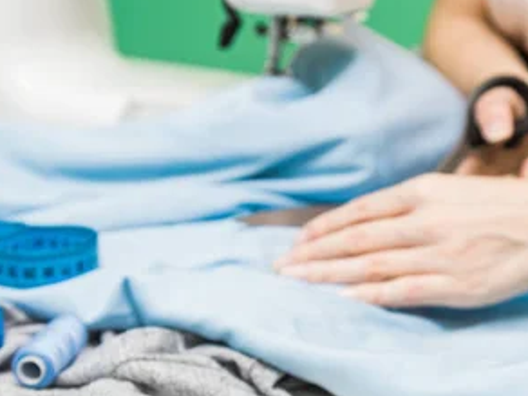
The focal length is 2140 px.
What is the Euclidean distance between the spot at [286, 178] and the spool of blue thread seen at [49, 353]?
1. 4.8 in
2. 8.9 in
2.
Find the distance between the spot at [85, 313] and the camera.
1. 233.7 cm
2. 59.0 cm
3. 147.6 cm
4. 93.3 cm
4.
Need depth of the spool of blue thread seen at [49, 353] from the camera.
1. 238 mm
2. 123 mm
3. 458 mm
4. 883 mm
4.
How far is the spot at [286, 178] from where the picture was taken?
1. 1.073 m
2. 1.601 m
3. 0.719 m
1.
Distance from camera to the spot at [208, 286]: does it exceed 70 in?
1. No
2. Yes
1.
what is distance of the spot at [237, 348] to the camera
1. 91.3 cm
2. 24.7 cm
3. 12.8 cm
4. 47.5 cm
1.
